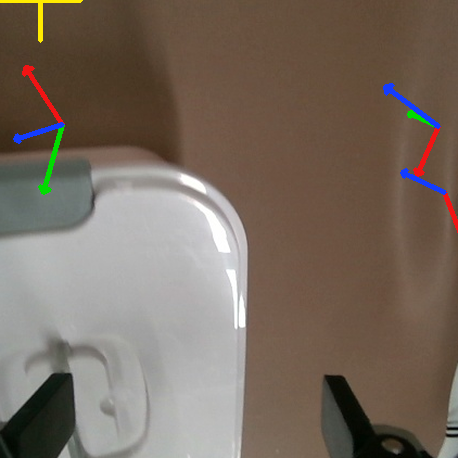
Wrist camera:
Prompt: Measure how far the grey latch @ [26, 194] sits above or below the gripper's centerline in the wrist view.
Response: Up: 80 millimetres

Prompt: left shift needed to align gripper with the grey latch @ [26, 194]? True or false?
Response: True

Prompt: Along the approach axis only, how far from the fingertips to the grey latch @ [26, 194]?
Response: 47 millimetres

